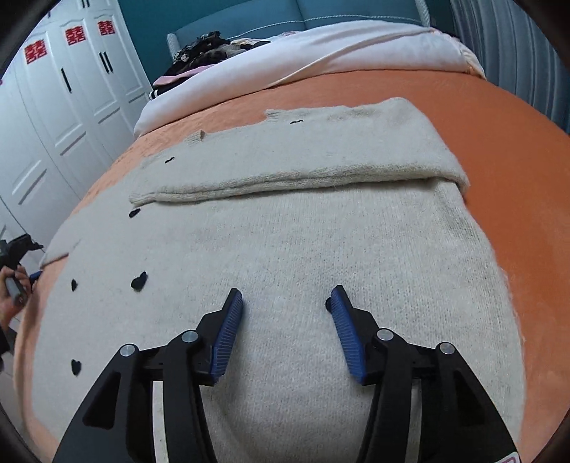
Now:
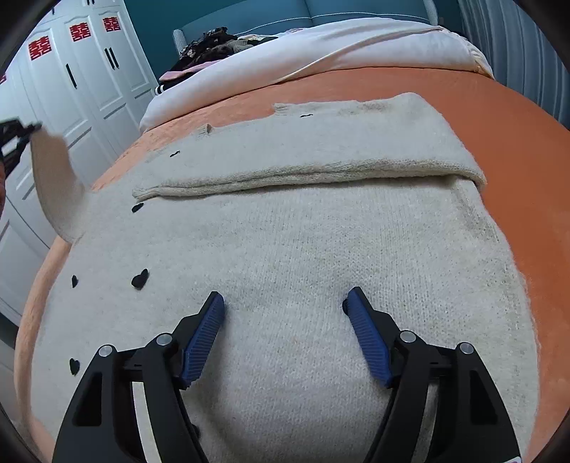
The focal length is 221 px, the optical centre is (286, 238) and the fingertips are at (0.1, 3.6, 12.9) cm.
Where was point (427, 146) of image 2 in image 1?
[411, 150]
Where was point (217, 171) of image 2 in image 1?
[211, 178]
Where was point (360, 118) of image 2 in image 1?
[348, 123]
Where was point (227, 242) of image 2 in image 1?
[220, 245]
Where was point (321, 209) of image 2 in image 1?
[308, 213]
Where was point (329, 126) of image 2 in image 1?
[318, 132]
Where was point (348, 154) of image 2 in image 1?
[334, 160]
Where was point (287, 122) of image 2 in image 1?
[277, 129]
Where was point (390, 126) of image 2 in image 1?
[377, 131]
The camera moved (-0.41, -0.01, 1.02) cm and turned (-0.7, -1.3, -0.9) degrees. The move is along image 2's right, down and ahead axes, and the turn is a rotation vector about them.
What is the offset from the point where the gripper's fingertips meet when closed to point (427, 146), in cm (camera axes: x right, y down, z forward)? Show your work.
Same point in image 1: (411, 150)
Lens distortion: too large to triangulate
Estimated depth ≈ 15.4 cm
Right of the camera ≈ 12.5 cm
Down from the camera ≈ -8.2 cm
From the fingertips = (right, down, depth) − fingertips = (12.5, -8.2, 15.4) − (0.1, 3.6, 12.9) = (12.4, -11.8, 2.5) cm
Would closing now pinch that exact spot? no
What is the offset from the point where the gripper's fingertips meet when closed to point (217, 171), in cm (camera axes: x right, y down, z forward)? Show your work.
Same point in image 1: (211, 178)
Lens distortion: small
Without the rotation = (211, 178) rotated by (0.7, 1.3, 0.9) degrees = (217, 174)
Parallax in y = 174 − 171 = 3 px, too small to triangulate
Estimated depth ≈ 20.7 cm
Right of the camera ≈ -6.9 cm
Down from the camera ≈ -6.7 cm
From the fingertips = (right, down, depth) − fingertips = (-6.9, -6.7, 20.7) − (0.1, 3.6, 12.9) = (-7.0, -10.3, 7.8) cm
Would closing now pinch that exact spot? no
